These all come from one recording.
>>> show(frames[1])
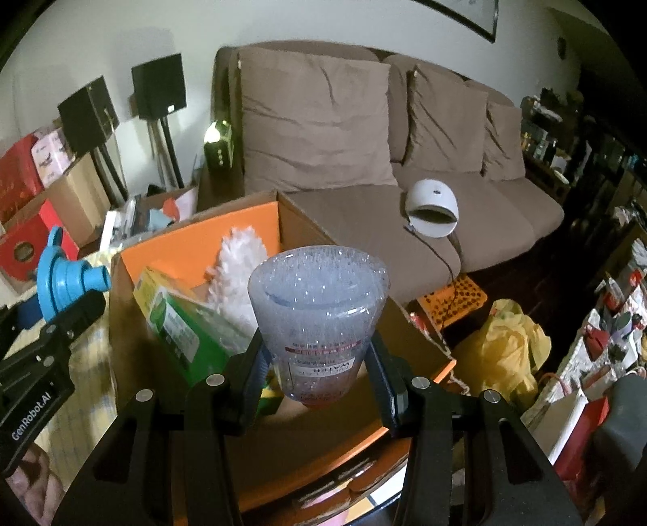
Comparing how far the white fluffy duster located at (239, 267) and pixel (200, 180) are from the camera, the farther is pixel (200, 180).
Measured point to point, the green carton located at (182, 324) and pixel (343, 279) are 0.15 m apart.
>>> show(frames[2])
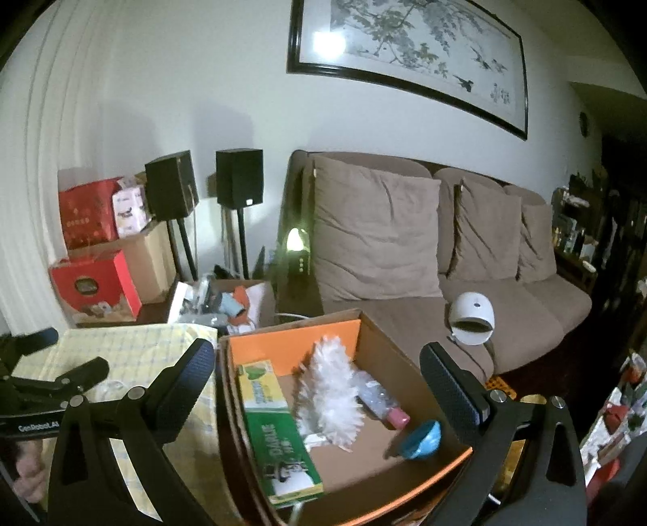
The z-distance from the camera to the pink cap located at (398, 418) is 0.30 m.
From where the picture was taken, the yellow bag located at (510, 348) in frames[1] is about 0.47 m away.
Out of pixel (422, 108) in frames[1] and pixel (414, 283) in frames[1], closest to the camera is pixel (414, 283) in frames[1].
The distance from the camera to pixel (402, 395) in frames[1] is 0.07 m.
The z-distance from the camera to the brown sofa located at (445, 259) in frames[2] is 1.05 m.
